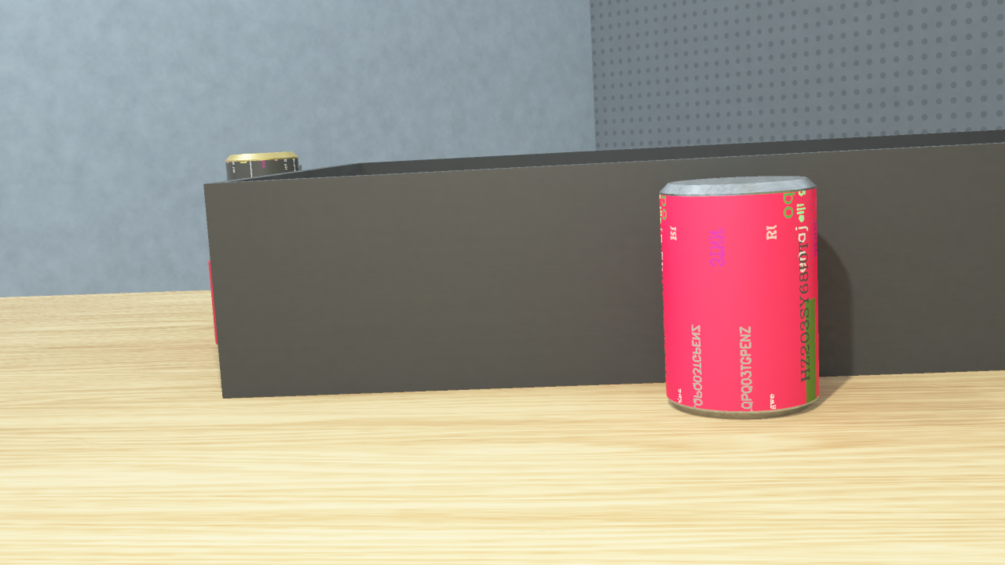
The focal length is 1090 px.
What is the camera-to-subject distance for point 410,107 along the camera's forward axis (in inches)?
175.93

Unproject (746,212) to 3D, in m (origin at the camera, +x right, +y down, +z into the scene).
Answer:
(0.110, -0.032, 0.491)

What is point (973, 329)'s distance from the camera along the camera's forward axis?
22.66 inches

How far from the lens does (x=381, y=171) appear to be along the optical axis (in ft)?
3.206

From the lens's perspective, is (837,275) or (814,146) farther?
(814,146)

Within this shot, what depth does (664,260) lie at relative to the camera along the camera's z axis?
0.526m

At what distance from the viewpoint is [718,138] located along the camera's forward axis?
468.3 centimetres

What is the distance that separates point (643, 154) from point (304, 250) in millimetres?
444

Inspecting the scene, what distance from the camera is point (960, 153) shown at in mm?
564

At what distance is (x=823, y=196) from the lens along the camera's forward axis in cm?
57.1

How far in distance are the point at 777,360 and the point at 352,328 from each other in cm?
23.1

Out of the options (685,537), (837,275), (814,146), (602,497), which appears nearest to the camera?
(685,537)

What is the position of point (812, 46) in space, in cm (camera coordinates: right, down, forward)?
(122.2, -93.1, 429.1)

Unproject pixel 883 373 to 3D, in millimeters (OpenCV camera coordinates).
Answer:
(204, 49, 582)

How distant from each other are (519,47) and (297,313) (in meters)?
4.386

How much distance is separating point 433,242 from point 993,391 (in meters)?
0.294

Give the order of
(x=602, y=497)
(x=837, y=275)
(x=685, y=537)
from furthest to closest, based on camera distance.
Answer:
(x=837, y=275) > (x=602, y=497) > (x=685, y=537)

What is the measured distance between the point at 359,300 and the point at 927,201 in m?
0.306

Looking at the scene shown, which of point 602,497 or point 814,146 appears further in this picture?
point 814,146

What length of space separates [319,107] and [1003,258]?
3796mm

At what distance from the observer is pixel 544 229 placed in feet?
1.914

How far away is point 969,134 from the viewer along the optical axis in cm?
93.9
